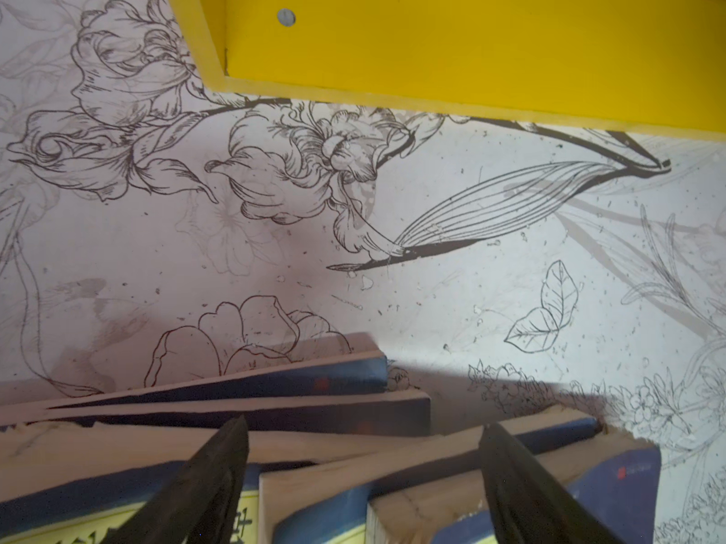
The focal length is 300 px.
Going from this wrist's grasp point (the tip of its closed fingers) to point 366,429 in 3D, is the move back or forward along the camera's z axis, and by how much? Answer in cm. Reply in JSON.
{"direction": "forward", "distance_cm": 5.6}

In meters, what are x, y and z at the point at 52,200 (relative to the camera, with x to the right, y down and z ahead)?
(-0.149, -0.032, 0.146)

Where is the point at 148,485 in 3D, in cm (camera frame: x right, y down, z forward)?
(-7.2, 6.8, 10.5)

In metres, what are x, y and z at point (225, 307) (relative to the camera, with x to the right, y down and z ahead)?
(-0.071, 0.017, 0.160)

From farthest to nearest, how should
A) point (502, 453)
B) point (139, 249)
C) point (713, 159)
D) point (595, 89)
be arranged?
point (713, 159) → point (595, 89) → point (139, 249) → point (502, 453)

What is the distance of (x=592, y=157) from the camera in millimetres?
219

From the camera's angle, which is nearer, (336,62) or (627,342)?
(336,62)

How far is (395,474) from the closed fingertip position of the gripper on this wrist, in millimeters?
35

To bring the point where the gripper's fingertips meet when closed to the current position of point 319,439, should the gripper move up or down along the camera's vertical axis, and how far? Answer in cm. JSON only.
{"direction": "down", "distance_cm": 2.2}

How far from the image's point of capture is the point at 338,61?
0.170 metres

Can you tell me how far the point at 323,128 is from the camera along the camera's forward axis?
178 mm

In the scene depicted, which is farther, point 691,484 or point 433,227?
point 691,484

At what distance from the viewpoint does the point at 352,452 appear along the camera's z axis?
0.135 meters

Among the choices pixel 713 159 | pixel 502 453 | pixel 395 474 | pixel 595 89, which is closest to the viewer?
pixel 502 453

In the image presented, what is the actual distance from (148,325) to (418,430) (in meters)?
0.143

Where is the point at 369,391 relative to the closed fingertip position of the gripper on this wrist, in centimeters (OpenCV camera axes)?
(0.4, 0.9, 6.5)

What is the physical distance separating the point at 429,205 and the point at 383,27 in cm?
10.1

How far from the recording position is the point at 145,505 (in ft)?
0.213

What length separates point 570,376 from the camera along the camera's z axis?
20.1 cm

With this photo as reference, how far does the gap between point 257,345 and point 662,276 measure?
0.284 metres

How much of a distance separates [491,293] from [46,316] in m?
0.234

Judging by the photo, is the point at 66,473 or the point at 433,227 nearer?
the point at 66,473

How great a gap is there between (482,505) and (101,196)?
0.209m

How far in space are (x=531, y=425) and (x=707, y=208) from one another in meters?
0.234

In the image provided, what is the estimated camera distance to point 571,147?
21.6 cm

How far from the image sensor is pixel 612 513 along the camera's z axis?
135mm

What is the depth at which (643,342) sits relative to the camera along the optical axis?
21.6 cm
